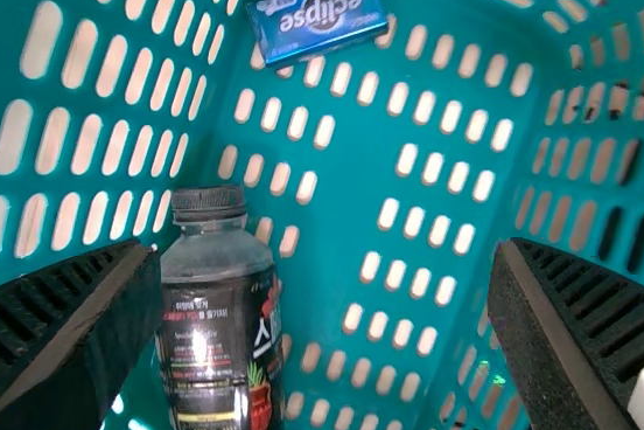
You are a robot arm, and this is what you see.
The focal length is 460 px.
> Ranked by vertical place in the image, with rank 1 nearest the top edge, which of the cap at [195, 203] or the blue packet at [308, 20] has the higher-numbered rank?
the cap
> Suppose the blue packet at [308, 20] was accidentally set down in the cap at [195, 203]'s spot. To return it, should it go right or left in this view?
right
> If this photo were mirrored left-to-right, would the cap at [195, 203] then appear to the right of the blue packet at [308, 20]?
yes
